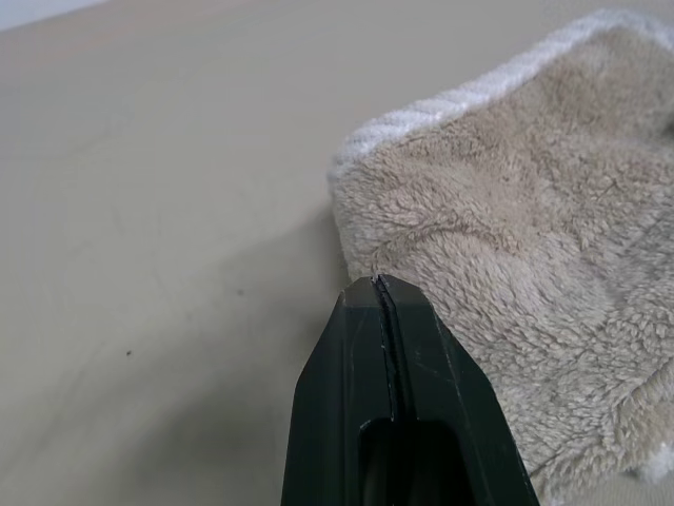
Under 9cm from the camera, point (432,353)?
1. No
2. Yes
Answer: 2.
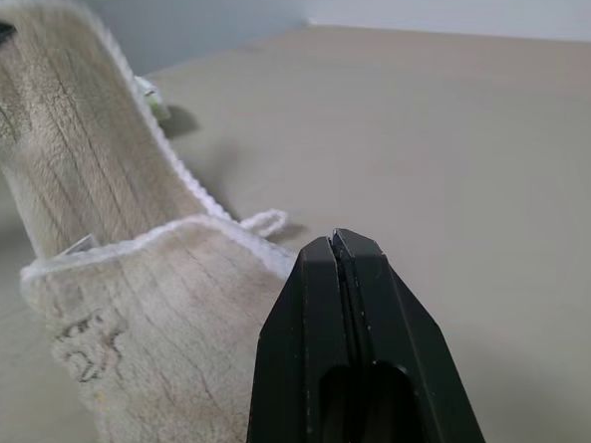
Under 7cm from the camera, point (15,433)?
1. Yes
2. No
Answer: 2.
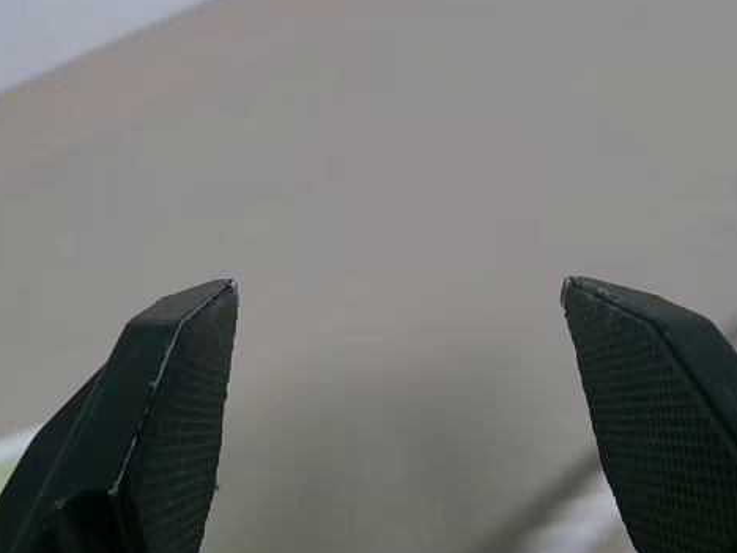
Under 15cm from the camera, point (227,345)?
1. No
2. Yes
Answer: 2.
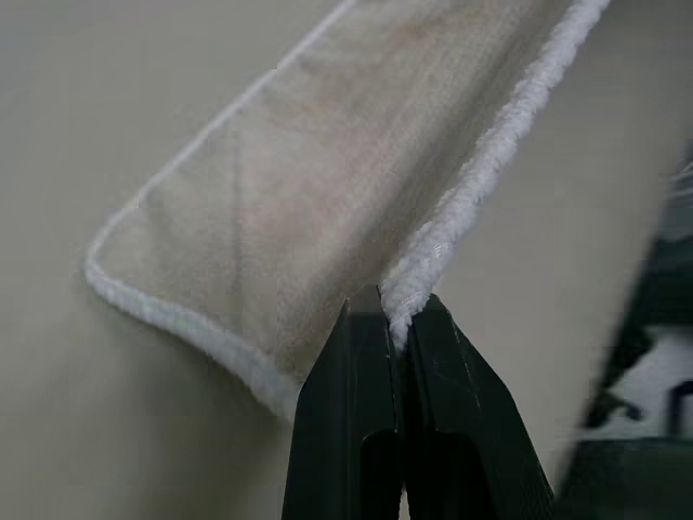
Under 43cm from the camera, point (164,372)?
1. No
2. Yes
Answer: 2.
